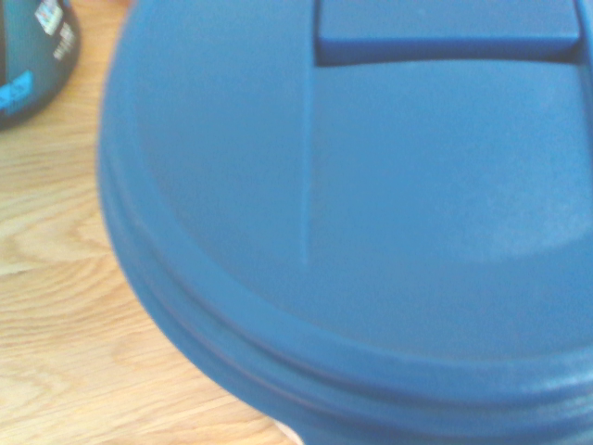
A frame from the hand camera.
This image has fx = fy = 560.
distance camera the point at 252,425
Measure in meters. Roughly 0.282 m.
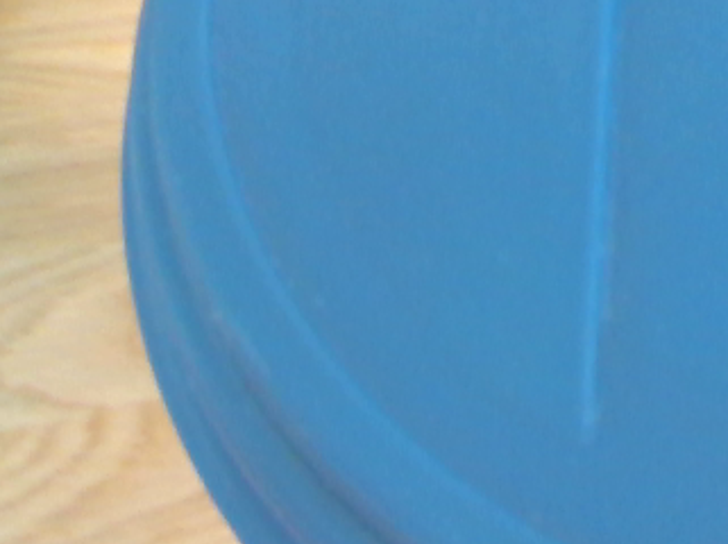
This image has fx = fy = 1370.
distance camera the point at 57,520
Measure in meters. Roughly 0.352 m.
